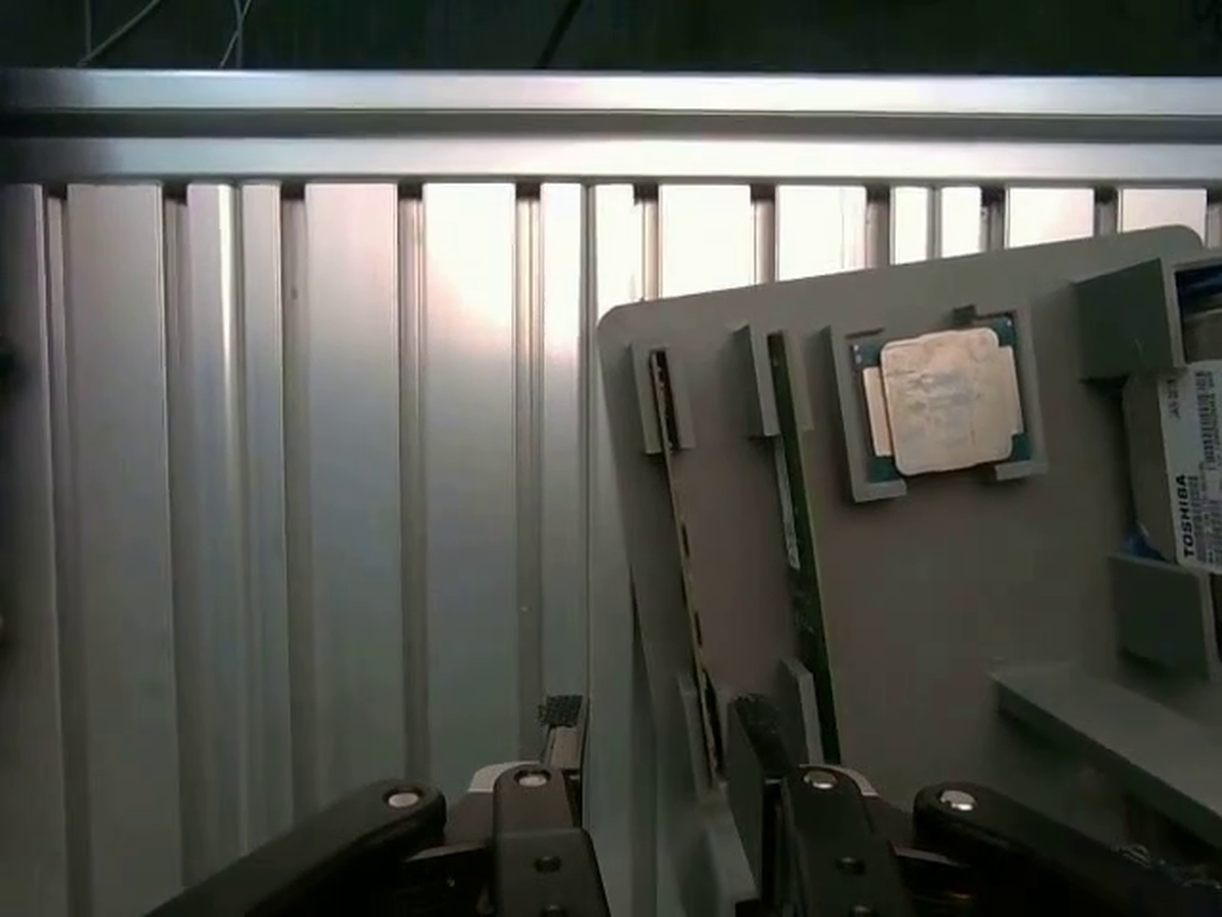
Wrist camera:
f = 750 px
Query: Tell me which way the square silver processor chip should move sideways to be centred in the frame.
Result: left
Query: Is a finger opening of 2 cm too small for the square silver processor chip?
Result: Yes.
Query: Does the grey holder plate at (965,577) have to move left or right to be centred horizontally in the picture?
Result: left
Query: If the robot picked up the square silver processor chip, which way would it have to carry it in the image to reach the grey holder plate at (965,577), down or up?
Result: down
